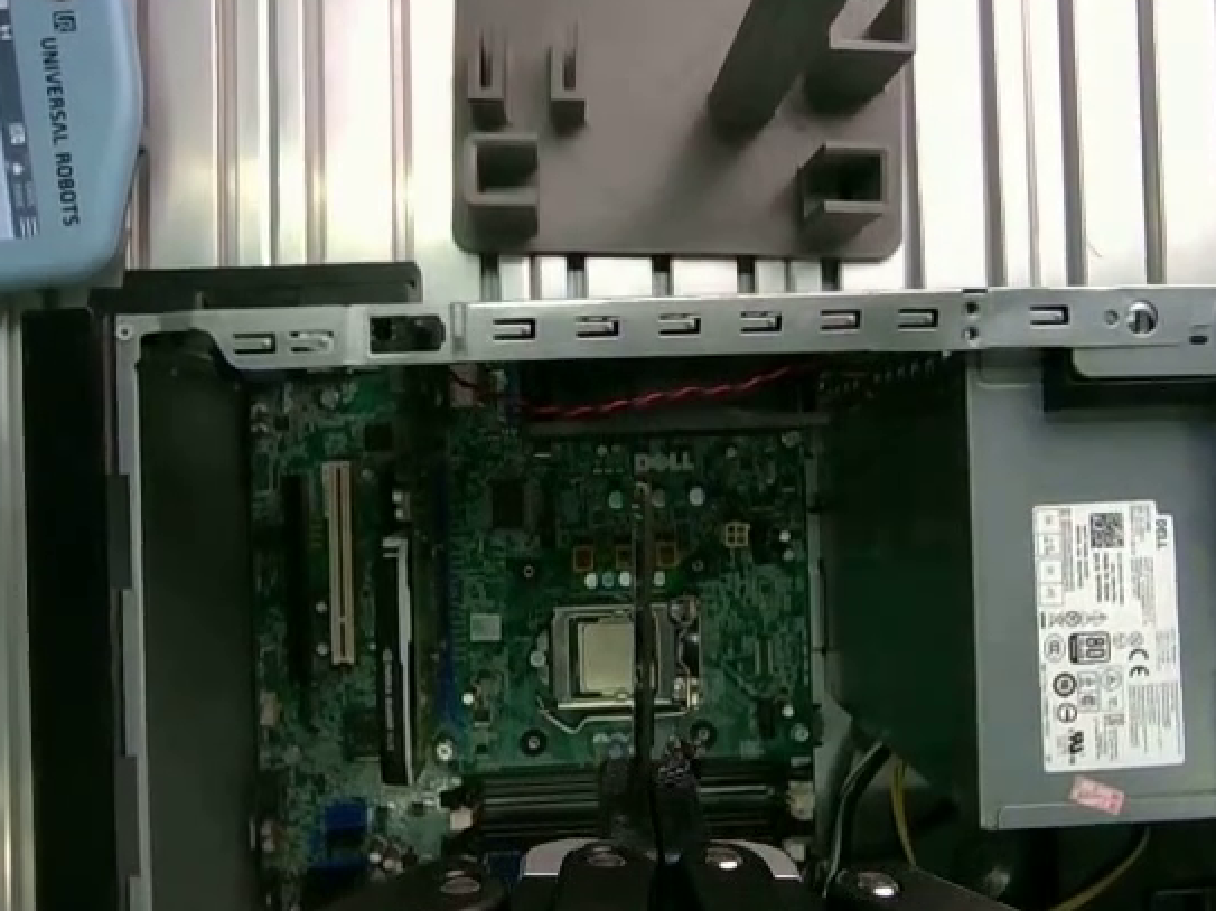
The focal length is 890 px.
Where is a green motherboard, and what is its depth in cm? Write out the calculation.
Location: (451, 553)
Opposite edges: (259, 645), (809, 633)
Size in pixels = sqrt((809 - 259)**2 + (645 - 633)**2) = 550 px
True size ~ 24.2 cm
Depth = focal length * true size / size in pixels = 890 * 24.2 / 550 = 39.2 cm
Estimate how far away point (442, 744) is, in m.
0.385
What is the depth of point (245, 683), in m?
0.371
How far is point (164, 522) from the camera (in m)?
0.263
